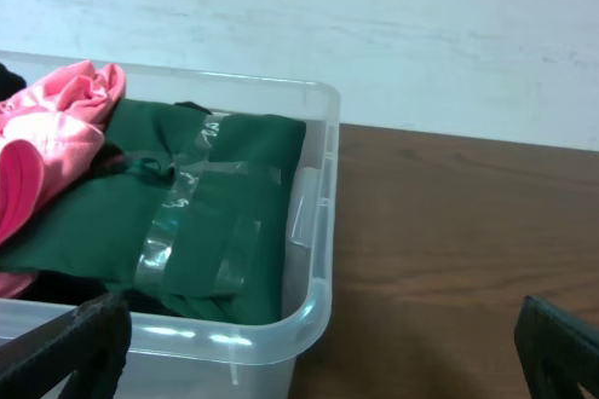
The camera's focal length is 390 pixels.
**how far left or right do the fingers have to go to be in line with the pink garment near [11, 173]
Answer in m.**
Left: 0.128 metres

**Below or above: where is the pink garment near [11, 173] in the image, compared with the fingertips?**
Above

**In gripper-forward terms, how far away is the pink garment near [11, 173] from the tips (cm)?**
~7.4 centimetres

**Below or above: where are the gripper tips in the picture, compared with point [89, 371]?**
Above

